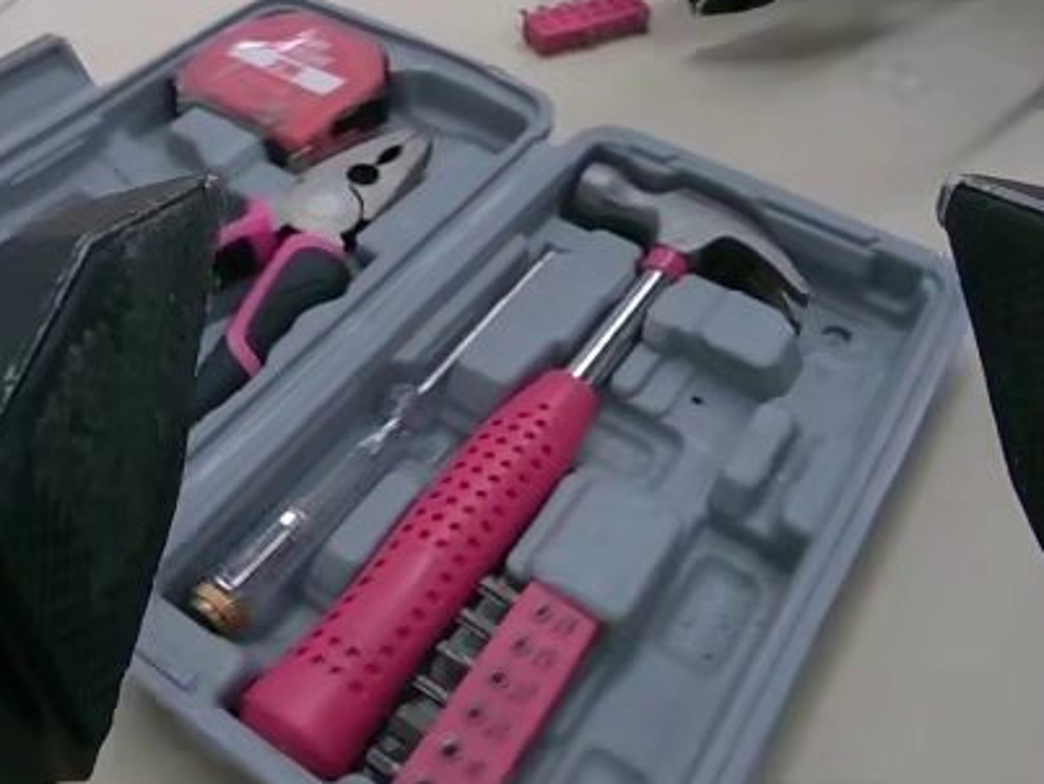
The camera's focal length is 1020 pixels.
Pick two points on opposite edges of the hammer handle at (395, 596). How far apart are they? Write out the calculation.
Actual size ≈ 9.7 cm
Opposite edges: (284, 749), (560, 372)
Apparent size = √((560 − 284)² + (749 − 372)²) = 467 px
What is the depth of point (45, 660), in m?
0.06
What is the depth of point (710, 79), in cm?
36.2
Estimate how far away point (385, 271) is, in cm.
25.6
